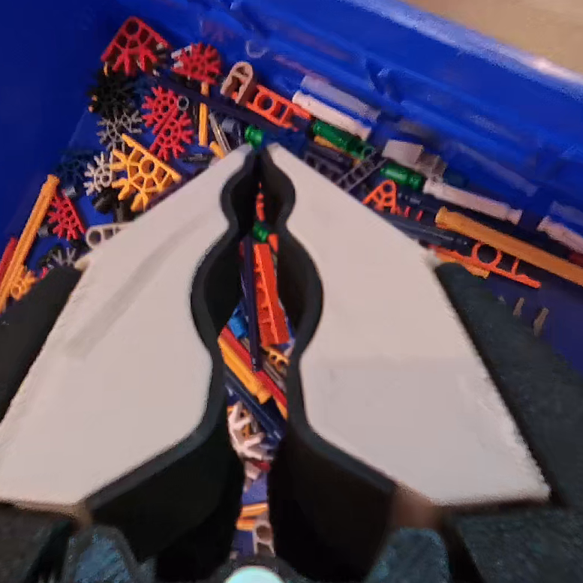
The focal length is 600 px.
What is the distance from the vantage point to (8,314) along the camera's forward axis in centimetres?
8.6

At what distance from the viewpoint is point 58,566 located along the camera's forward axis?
62 millimetres

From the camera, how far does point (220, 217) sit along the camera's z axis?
10.6 centimetres

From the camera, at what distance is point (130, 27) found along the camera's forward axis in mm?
240

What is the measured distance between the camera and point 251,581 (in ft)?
0.19

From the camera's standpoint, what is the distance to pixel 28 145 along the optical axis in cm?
24.1

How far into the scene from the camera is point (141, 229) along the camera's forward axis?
0.10 m

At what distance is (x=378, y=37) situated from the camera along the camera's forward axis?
13.2 centimetres
